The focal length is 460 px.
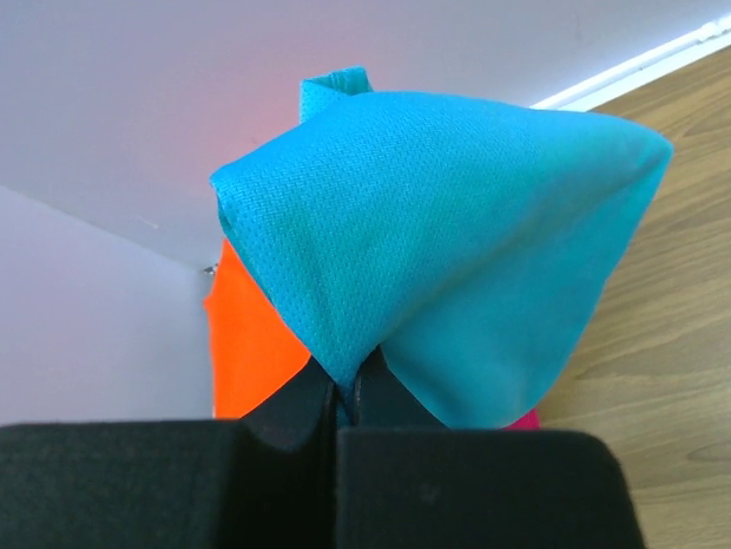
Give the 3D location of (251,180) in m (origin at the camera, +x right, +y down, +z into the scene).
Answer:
(-0.025, -0.021, 0.104)

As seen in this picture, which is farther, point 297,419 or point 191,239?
point 191,239

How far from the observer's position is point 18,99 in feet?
1.20

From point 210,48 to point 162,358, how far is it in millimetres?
342

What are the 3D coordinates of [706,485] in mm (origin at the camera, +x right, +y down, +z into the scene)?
(234, 145, 307)

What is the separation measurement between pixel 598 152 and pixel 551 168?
2.5 centimetres

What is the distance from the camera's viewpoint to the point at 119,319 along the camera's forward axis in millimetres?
501

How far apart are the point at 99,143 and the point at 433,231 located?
41.2 cm

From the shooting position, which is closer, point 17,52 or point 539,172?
point 539,172

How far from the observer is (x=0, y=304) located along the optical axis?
40.2 cm

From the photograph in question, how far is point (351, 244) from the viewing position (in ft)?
0.35

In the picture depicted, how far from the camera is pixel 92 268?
1.623 ft

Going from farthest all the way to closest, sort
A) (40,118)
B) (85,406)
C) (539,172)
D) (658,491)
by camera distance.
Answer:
(85,406) → (40,118) → (658,491) → (539,172)

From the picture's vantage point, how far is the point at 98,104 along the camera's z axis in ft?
1.25

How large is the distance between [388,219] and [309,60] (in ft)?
1.04

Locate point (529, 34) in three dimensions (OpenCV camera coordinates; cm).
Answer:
(14.1, -20.4, 39.2)

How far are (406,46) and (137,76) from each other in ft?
0.71

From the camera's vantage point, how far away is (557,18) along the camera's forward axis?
1.253ft

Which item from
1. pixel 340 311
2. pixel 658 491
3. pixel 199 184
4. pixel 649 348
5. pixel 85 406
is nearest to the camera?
pixel 340 311

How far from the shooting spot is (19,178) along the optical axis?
17.22 inches

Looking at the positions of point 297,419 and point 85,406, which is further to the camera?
point 85,406

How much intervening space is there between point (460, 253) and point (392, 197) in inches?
0.95

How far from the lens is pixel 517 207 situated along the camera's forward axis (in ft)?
0.42
